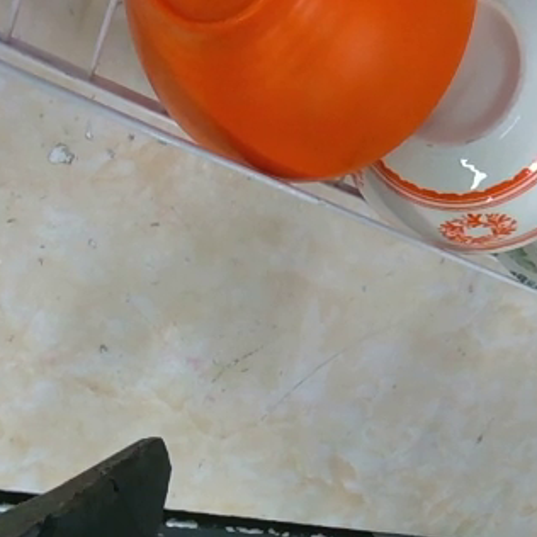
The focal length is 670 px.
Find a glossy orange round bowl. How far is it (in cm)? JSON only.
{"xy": [298, 65], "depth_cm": 17.3}
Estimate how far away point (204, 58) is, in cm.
17.5
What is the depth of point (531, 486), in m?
0.520
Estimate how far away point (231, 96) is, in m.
0.183
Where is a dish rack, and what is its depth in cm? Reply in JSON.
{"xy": [41, 19], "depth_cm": 24.7}
